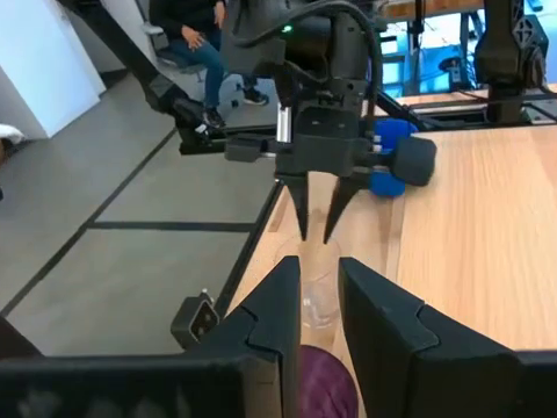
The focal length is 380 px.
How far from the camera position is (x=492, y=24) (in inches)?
20.25

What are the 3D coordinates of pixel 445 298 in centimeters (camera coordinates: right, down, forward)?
(11.3, 6.1, 25.2)

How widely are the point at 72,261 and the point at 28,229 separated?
2.134 ft

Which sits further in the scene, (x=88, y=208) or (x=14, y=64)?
(x=14, y=64)

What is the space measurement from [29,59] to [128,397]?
433.0cm

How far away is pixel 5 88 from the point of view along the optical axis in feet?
11.26

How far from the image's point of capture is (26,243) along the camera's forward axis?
2.38m

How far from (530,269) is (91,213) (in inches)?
102.37

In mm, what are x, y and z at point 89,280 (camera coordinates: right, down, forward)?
(-954, 362, 1946)

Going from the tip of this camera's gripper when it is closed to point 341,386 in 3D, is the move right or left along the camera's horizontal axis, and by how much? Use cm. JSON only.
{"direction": "right", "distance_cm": 3.0}

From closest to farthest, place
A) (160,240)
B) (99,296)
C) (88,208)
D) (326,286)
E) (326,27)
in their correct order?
(326,27) < (326,286) < (99,296) < (160,240) < (88,208)

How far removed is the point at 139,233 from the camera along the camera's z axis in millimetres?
2155

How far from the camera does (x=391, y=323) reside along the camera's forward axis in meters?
0.07

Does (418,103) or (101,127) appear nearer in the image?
(418,103)

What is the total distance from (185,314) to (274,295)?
0.38m

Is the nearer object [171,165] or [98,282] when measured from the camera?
[98,282]

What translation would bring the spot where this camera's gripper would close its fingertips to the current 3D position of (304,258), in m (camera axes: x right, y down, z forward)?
(0.022, 0.049, 0.412)

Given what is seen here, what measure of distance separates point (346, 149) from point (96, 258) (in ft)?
6.86

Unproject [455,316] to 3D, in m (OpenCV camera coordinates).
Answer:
(0.115, 0.070, 0.241)

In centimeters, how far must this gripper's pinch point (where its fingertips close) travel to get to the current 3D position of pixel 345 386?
19.0

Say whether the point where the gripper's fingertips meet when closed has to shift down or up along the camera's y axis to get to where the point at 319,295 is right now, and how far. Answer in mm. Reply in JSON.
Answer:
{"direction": "down", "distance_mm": 88}

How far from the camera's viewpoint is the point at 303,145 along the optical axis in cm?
29.6

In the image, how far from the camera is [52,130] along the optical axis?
3.72m

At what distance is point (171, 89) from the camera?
752 mm

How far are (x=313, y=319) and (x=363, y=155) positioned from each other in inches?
9.20

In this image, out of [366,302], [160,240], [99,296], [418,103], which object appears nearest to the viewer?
[366,302]

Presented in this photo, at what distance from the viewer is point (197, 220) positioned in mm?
2115
